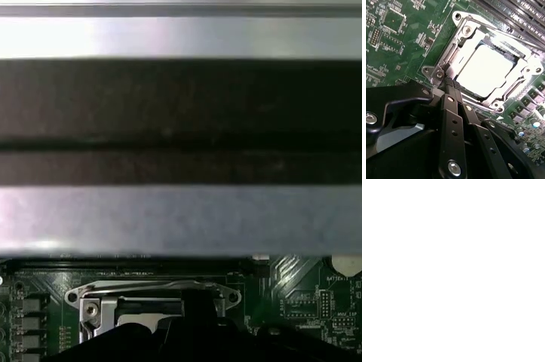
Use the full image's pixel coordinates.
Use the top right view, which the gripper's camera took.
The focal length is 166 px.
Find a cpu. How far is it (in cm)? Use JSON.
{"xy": [487, 69], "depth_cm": 15.3}
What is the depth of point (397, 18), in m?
0.139
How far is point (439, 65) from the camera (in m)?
0.155
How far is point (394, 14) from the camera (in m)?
0.138
